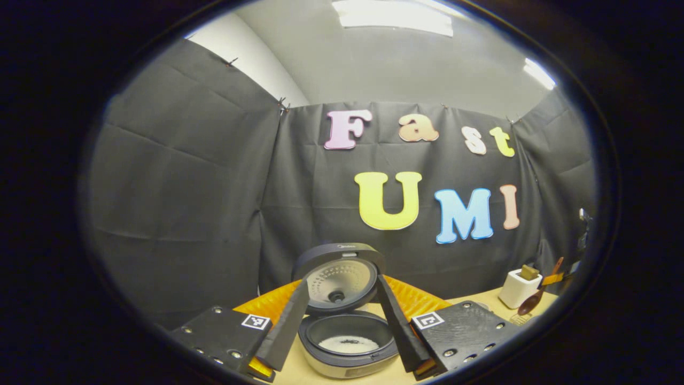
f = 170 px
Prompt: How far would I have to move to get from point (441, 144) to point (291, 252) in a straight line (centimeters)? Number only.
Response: 113.5

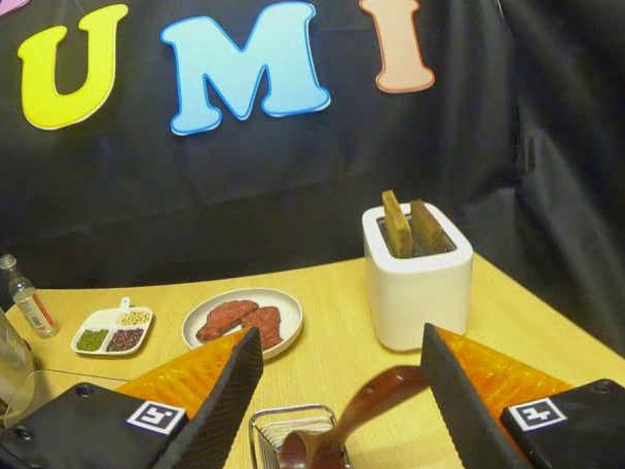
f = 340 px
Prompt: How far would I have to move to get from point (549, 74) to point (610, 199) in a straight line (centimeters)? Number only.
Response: 39.3

